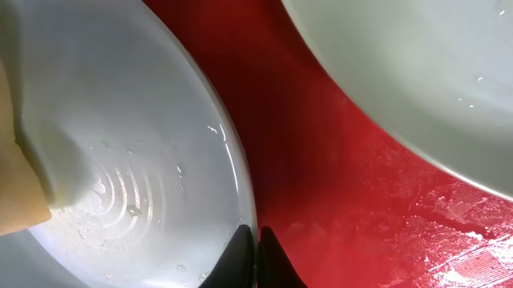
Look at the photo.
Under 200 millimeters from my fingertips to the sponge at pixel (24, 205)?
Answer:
Yes
